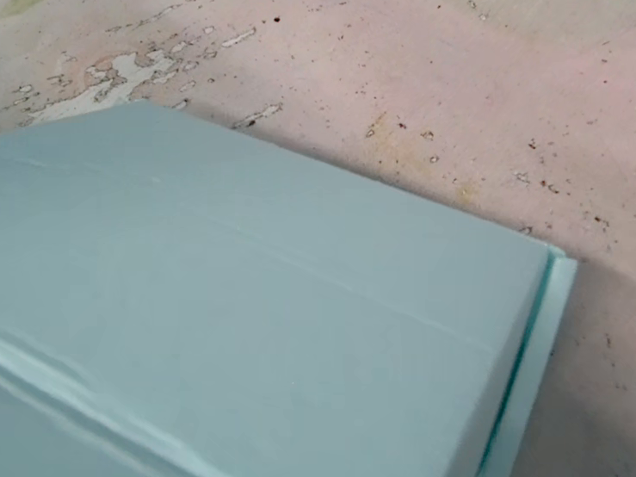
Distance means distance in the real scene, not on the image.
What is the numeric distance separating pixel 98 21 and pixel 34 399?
238 millimetres

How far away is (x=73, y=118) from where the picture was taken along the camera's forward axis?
0.213 meters

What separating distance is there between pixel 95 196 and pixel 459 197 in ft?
0.394

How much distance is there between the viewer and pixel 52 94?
0.901 ft

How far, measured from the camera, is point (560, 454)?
6.49 inches

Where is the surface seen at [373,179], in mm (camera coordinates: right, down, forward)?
(23, -21, 220)

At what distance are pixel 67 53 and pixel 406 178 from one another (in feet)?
0.578

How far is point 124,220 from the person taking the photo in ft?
0.492

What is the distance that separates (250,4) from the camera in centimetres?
27.8

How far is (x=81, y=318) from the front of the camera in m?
0.114

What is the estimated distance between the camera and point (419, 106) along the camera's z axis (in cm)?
23.1

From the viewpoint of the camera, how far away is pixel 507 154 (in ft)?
0.699

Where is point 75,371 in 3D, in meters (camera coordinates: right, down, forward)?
(-0.039, 0.020, 0.104)

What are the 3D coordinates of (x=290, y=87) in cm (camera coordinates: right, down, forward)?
(-1.0, -6.0, 24.9)

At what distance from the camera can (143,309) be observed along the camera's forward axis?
4.66 inches

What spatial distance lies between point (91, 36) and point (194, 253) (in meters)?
0.191
